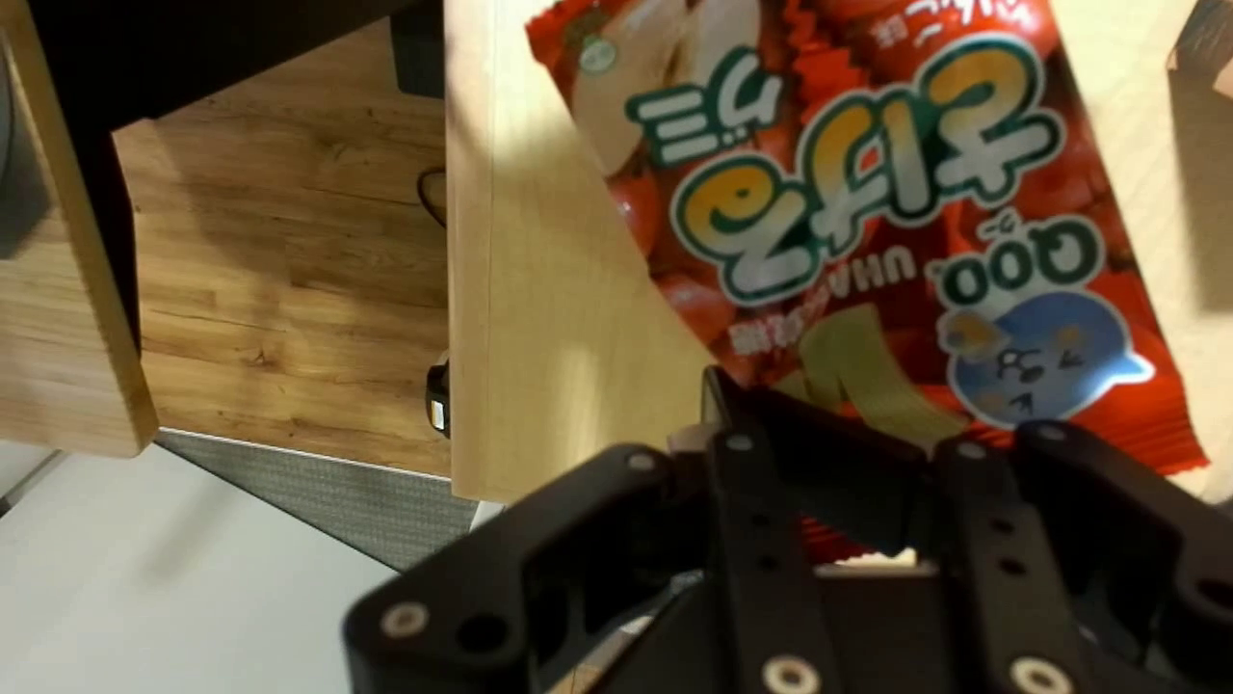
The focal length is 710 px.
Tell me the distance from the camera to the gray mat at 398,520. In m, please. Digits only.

1.586

